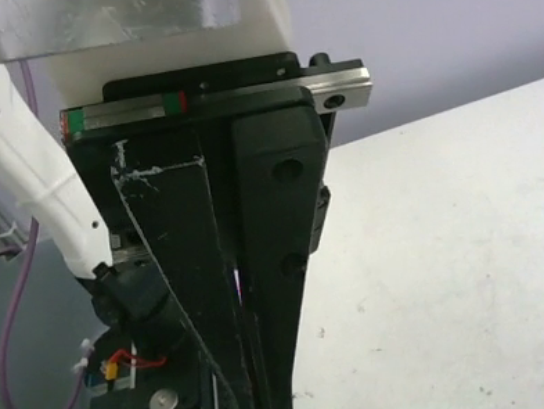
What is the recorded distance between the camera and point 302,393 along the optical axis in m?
0.500

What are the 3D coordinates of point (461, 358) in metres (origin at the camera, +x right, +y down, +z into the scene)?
(0.168, 0.136, 0.477)

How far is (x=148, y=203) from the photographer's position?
0.127 meters

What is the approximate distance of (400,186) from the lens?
669mm

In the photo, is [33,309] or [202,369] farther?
[33,309]

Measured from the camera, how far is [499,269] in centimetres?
53.4

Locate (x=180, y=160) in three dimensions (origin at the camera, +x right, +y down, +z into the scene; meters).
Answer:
(-0.020, -0.010, 0.123)

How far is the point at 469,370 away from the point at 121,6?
1.514 ft

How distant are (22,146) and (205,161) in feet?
1.176

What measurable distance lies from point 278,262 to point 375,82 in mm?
670

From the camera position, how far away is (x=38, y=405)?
580 mm

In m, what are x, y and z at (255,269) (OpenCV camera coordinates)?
(-0.004, 0.017, 0.145)

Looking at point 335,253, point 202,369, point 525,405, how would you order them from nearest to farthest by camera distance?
1. point 525,405
2. point 202,369
3. point 335,253

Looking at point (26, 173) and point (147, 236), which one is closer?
point (147, 236)

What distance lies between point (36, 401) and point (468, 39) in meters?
0.707

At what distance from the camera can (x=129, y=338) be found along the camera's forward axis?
1.993ft

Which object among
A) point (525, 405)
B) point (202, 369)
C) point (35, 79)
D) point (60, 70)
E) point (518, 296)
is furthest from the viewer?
point (35, 79)

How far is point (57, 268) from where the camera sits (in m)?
0.751

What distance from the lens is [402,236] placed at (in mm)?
607

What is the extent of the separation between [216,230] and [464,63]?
728mm

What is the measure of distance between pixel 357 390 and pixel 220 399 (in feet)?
0.437

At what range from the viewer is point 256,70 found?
0.430 ft

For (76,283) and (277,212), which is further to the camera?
(76,283)
